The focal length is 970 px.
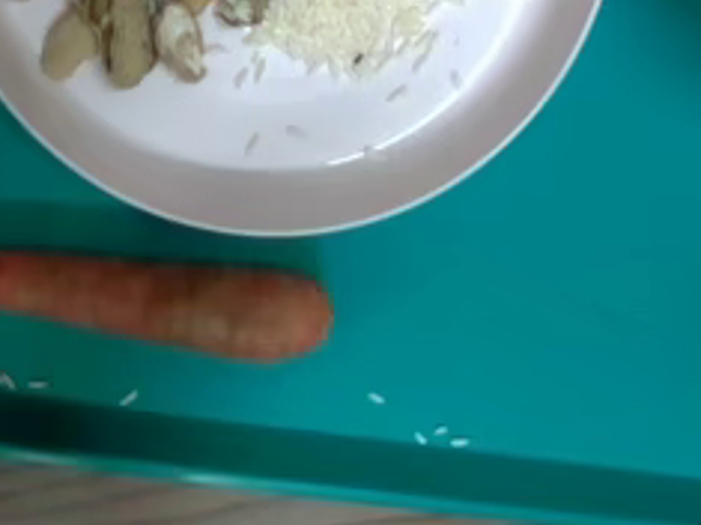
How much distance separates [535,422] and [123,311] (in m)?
0.14

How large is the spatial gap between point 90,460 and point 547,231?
158 mm

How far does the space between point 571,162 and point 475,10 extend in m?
0.06

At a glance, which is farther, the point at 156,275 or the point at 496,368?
the point at 496,368

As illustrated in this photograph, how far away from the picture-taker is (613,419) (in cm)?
33.2

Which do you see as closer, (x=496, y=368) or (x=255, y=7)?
(x=255, y=7)

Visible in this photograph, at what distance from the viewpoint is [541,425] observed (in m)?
0.33

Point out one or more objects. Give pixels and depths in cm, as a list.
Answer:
- teal tray [568, 329]: 32.1 cm
- white plate [299, 162]: 28.8 cm

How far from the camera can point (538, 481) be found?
0.33 m

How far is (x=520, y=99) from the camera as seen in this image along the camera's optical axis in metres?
0.28

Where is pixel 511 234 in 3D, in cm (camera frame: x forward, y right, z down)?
(30.9, 5.0, -0.9)

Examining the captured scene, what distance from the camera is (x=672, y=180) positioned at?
312 mm

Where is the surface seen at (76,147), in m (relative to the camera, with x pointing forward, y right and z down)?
(0.266, -0.077, -0.032)

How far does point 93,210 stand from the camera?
28.5 centimetres

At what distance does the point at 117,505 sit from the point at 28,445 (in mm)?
41

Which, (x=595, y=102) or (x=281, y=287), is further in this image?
(x=595, y=102)

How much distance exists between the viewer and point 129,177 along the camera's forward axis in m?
0.27

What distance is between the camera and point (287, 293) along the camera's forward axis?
0.906ft
